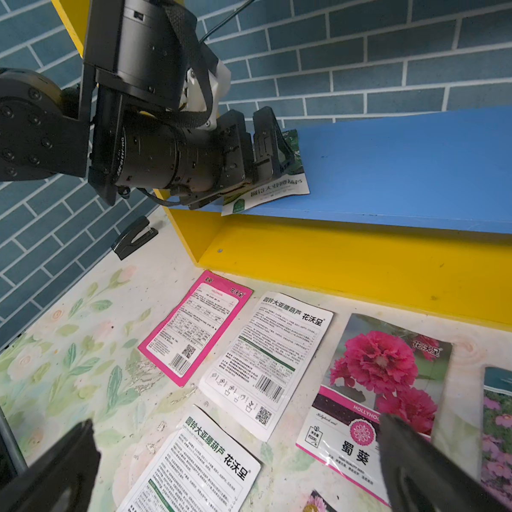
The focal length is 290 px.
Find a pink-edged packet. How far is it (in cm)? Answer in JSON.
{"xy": [184, 336], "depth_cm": 45.2}
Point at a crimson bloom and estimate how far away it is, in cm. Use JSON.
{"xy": [411, 404], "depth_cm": 30.3}
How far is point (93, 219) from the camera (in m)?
0.723
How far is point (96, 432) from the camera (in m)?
0.396
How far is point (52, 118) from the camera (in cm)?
18.9
